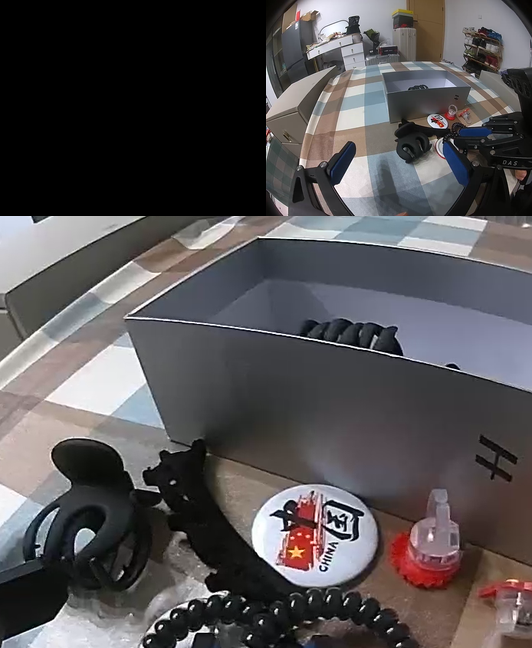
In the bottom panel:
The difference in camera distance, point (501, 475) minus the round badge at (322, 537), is -1.1 inches.
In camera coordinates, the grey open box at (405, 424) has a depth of 5.3 inches.
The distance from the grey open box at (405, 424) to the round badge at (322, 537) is 1.8 inches.
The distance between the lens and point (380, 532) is 6.2 inches.
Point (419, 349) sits 8.7 inches from the camera.
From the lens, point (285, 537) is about 6.0 inches away.
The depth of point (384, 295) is 8.5 inches.
